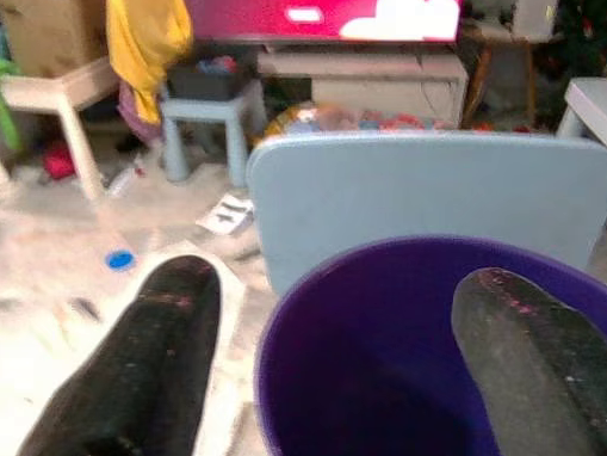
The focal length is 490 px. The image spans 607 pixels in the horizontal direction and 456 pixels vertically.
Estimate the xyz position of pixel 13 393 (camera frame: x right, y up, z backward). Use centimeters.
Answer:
(-63.5, -36.2, -103.6)

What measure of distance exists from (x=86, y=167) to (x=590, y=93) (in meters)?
1.49

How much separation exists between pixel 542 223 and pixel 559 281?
0.14 m

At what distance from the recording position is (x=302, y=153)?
19.75 inches

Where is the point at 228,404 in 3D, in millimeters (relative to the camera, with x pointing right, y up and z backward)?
(-159, -369, -998)

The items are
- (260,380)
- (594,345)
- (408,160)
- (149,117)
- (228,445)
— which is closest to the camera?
(594,345)

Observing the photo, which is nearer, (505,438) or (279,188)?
(505,438)

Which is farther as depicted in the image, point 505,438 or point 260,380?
point 260,380

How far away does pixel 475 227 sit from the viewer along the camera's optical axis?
526 mm

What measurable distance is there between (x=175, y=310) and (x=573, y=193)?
0.52 metres

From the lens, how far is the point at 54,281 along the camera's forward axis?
134.2cm

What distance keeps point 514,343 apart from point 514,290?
1.2cm

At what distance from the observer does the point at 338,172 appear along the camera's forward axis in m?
0.51

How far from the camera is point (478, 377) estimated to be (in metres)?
0.09

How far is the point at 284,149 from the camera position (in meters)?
0.50

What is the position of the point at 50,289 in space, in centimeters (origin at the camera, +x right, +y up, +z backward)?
(-69.7, -16.9, -131.5)

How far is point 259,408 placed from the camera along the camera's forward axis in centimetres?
28.8

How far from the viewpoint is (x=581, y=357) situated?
6.6 cm

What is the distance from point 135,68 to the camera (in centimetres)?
150.3

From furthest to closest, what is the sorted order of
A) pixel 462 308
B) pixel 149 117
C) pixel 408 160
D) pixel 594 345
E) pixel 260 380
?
pixel 149 117, pixel 408 160, pixel 260 380, pixel 462 308, pixel 594 345

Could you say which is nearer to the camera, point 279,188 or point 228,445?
point 279,188

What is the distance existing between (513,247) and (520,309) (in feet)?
1.19

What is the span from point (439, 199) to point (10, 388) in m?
1.03
